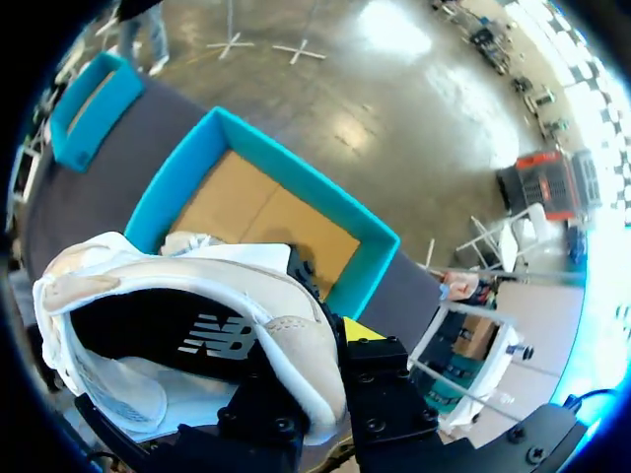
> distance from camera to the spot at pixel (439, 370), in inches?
43.1 inches
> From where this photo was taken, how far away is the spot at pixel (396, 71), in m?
1.527 meters
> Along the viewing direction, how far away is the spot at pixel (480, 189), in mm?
1799 millimeters
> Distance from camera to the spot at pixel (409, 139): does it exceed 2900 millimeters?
nope
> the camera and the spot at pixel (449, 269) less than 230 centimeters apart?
yep
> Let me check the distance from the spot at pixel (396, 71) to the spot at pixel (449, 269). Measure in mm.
1986 millimeters
